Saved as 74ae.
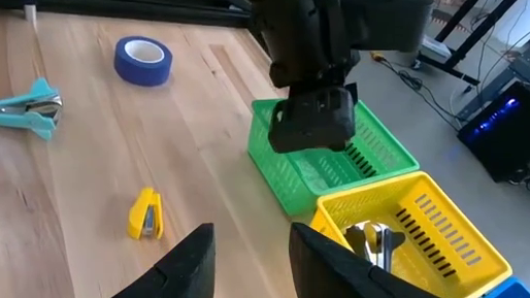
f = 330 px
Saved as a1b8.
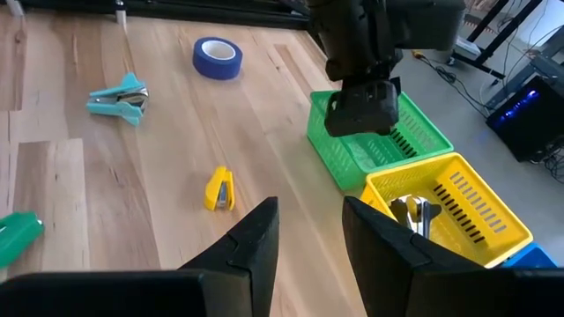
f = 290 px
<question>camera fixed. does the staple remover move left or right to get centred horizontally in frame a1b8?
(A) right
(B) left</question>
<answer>A</answer>
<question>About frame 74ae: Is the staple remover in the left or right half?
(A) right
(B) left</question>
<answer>B</answer>
